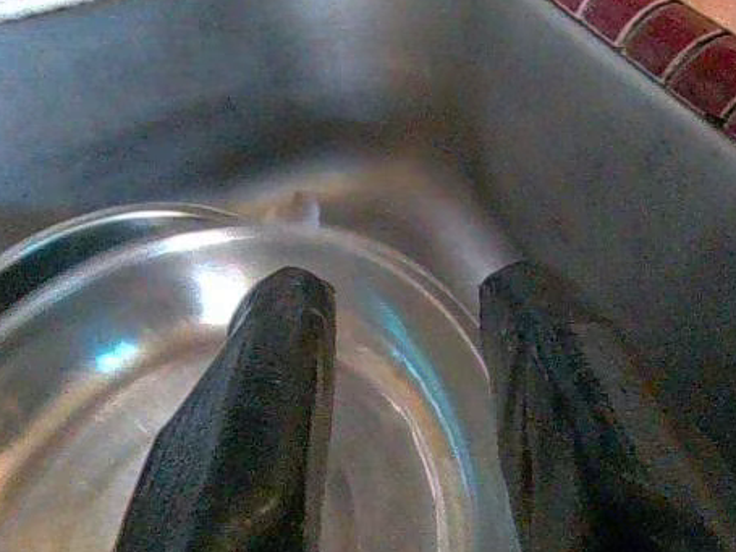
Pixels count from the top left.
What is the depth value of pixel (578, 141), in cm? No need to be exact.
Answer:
Along the camera's viewing axis, pixel (578, 141) is 20 cm out.
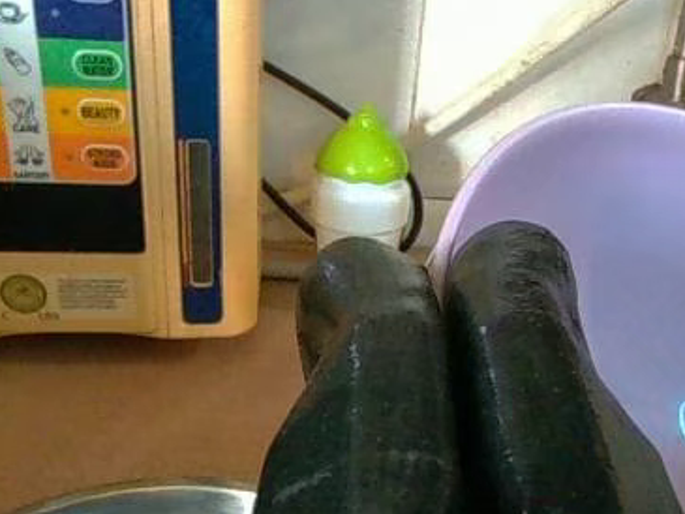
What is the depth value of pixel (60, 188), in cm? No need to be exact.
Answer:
Along the camera's viewing axis, pixel (60, 188) is 32 cm out.
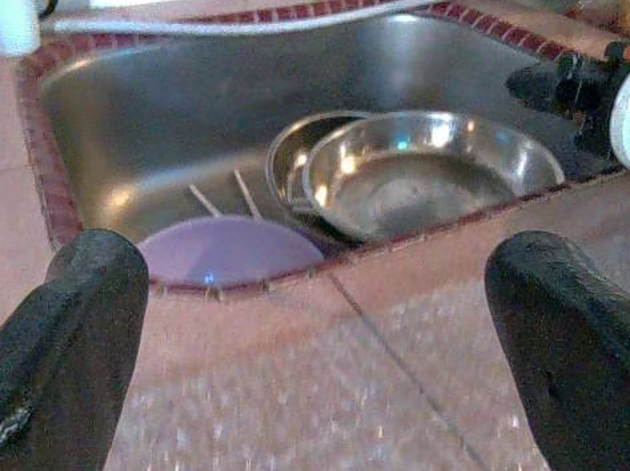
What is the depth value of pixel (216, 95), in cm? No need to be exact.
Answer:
Along the camera's viewing axis, pixel (216, 95) is 50 cm out.
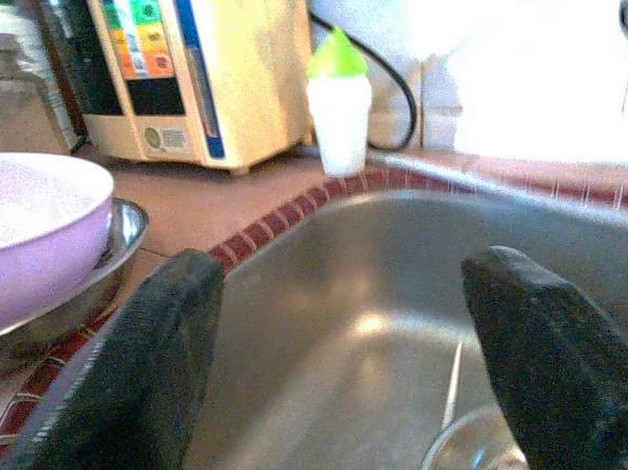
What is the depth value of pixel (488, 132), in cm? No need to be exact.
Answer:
Along the camera's viewing axis, pixel (488, 132) is 39 cm out.
